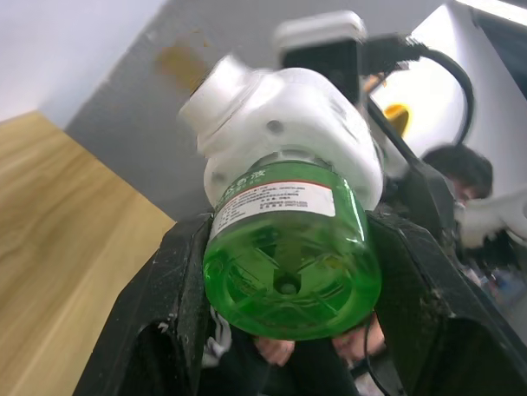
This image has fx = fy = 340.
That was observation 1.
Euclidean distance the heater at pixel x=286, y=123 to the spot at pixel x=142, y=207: 20.1 in
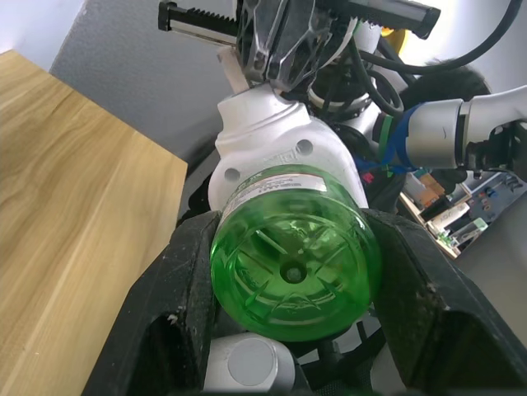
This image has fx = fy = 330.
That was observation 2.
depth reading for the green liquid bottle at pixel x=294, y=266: 3.2 in
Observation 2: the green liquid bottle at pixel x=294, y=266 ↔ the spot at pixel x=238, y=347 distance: 13.7 in
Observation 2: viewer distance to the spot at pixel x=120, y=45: 27.6 in
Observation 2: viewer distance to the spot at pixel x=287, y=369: 13.9 in
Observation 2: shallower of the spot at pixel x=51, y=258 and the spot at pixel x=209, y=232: The spot at pixel x=209, y=232
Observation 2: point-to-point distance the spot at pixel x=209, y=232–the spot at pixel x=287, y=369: 12.7 in
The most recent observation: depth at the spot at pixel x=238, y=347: 15.2 in
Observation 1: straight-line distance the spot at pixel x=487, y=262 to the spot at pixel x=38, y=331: 15.0 in
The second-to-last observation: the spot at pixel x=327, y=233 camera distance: 2.9 in
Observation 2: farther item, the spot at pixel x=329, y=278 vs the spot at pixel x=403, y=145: The spot at pixel x=403, y=145
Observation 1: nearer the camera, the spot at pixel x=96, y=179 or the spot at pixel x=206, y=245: The spot at pixel x=206, y=245
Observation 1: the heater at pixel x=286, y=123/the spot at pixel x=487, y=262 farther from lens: The spot at pixel x=487, y=262
